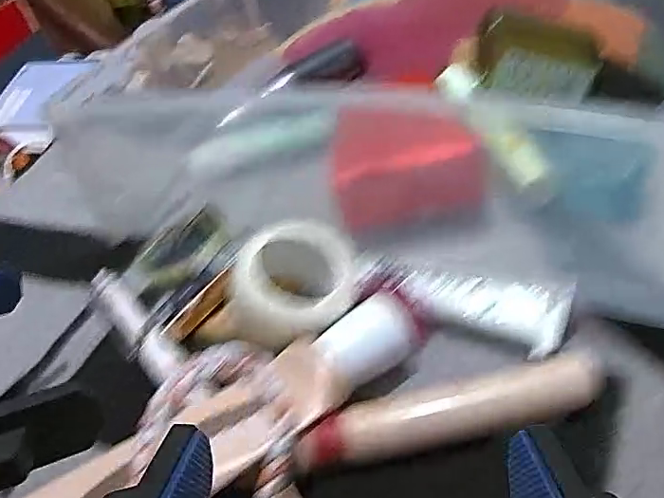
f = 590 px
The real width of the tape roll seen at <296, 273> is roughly 1.5 in.
